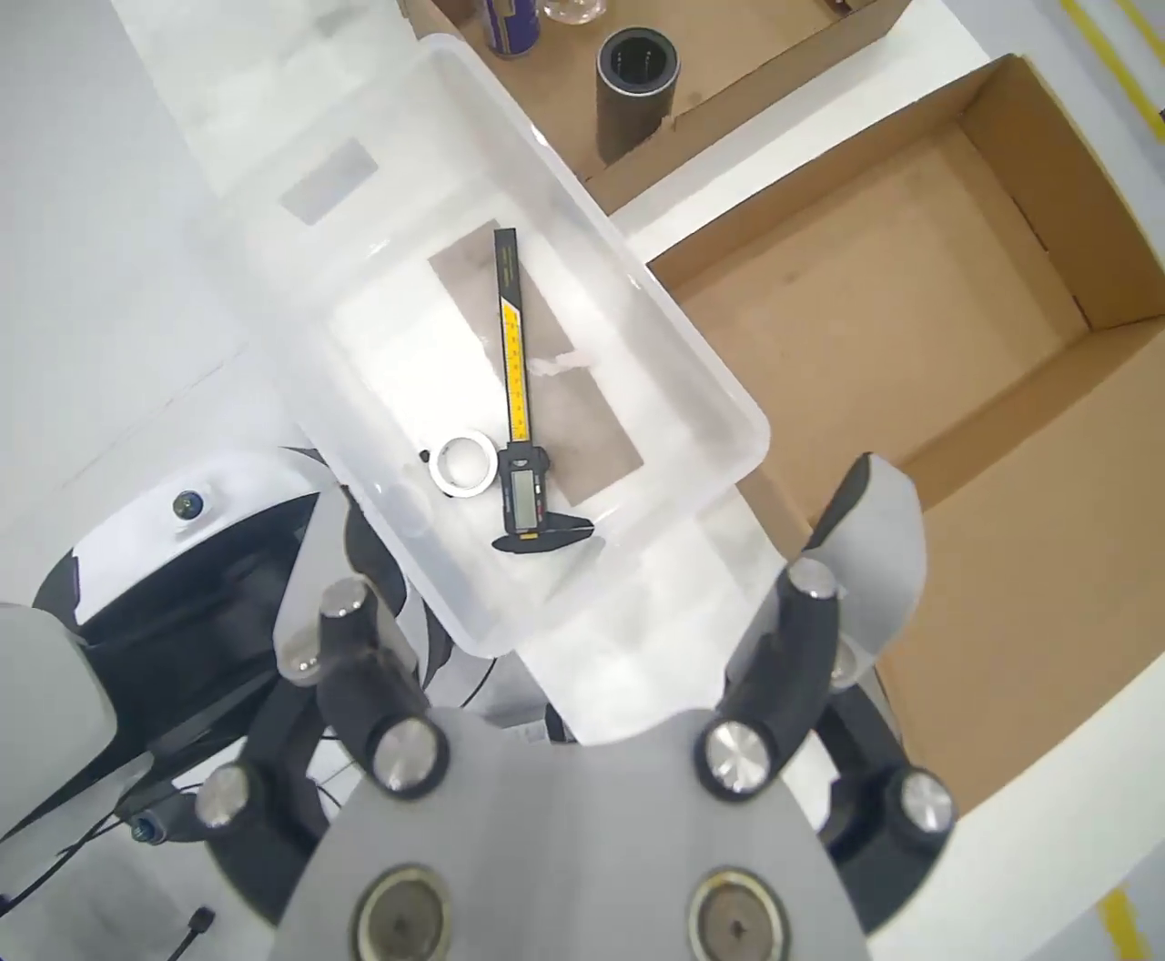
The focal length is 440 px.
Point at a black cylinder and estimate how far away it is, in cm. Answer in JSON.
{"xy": [633, 88], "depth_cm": 24.9}
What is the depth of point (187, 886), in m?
1.009
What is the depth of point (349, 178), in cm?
26.6
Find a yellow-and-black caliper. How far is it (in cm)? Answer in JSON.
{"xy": [512, 391], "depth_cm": 31.2}
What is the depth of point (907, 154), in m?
0.315
